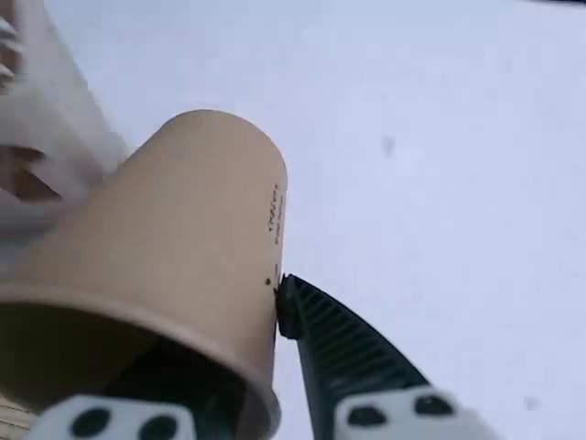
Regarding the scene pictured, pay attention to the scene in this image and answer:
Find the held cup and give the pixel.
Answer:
(173, 247)

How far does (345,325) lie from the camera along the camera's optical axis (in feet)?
0.355

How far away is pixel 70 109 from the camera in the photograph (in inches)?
7.34

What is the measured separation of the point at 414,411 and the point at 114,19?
0.362 metres

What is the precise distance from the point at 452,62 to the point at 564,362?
10.41 inches

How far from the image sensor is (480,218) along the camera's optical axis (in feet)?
1.110

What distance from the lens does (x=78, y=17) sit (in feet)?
1.068

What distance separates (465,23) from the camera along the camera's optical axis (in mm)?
384

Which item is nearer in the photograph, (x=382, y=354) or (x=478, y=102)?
(x=382, y=354)

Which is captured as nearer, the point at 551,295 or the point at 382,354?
the point at 382,354

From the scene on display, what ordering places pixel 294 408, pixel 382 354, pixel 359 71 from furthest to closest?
pixel 359 71
pixel 294 408
pixel 382 354

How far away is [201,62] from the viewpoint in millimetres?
334

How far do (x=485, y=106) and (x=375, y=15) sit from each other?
5.01 inches

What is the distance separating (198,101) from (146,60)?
0.052 meters

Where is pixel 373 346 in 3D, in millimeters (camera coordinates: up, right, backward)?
(-30, 17, -99)

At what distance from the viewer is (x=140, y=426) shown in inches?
2.82

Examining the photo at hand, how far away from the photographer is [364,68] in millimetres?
356

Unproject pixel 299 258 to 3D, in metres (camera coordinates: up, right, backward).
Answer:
(-0.029, -0.002, -0.309)
